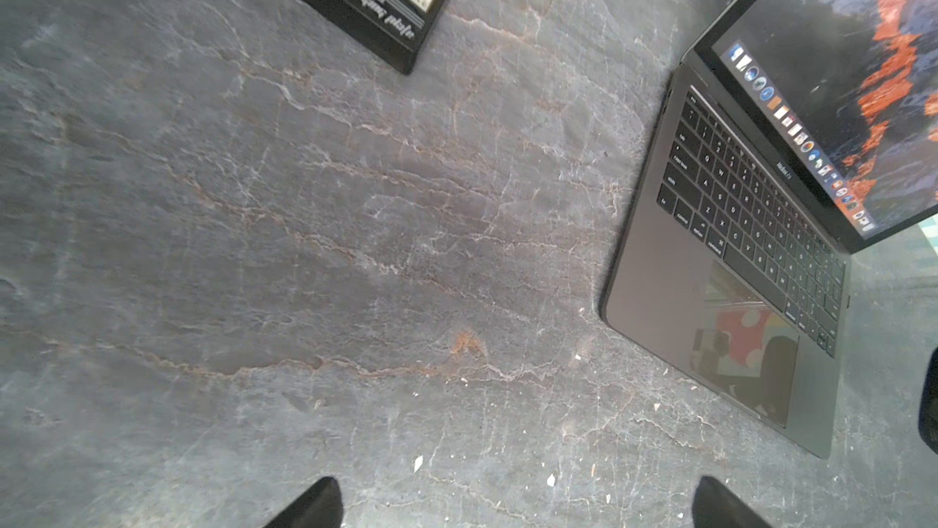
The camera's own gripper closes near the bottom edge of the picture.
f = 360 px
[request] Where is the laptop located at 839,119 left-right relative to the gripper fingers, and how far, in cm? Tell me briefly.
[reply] 27.5cm right, roughly.
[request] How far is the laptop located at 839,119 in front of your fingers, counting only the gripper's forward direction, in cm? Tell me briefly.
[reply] 26.7cm along the approach axis.
